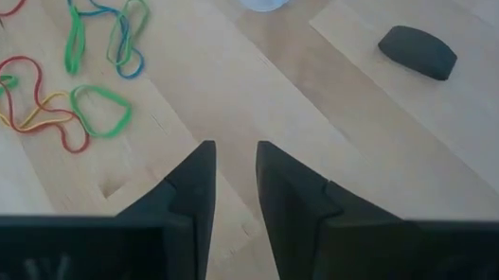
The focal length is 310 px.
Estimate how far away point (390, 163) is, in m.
0.225
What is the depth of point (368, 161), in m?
0.228
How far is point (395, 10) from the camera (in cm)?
25.5
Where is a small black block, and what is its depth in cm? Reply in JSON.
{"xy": [408, 44], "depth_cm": 23.2}
